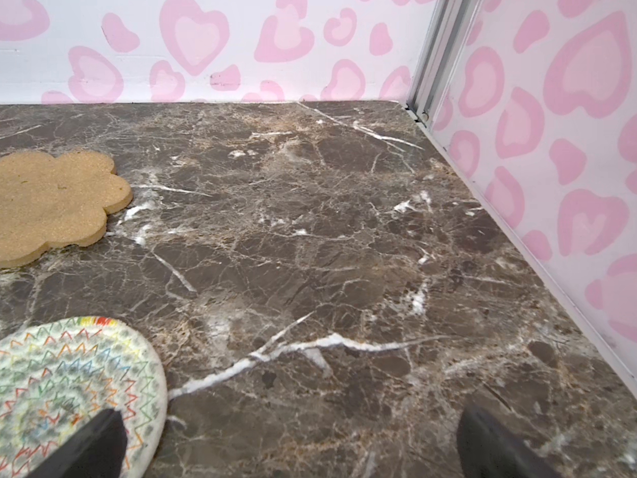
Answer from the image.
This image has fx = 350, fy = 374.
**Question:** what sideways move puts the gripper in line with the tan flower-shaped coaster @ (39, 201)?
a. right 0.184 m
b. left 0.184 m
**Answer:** b. left 0.184 m

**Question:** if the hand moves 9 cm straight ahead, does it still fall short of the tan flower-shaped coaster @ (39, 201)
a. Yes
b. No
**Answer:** a. Yes

